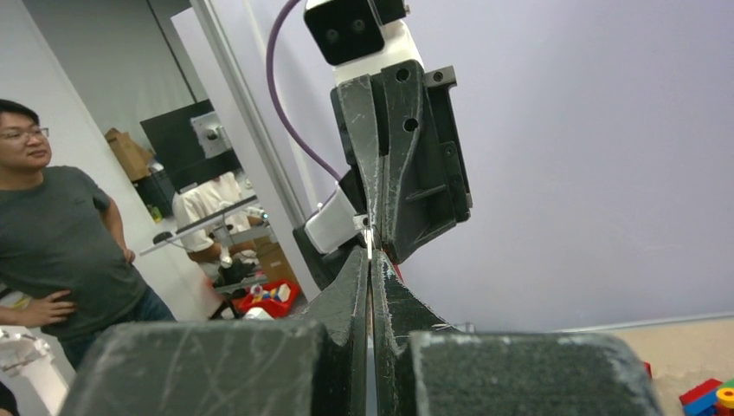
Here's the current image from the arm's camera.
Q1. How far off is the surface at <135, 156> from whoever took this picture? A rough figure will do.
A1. Close to 104 in.

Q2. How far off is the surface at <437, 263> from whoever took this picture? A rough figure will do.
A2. Close to 34 in.

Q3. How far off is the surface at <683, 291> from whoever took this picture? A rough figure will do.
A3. Close to 29 in.

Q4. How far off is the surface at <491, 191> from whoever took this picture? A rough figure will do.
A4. Close to 30 in.

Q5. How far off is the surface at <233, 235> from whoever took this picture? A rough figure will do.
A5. Close to 48 in.

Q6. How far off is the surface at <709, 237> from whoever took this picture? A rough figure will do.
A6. Close to 27 in.

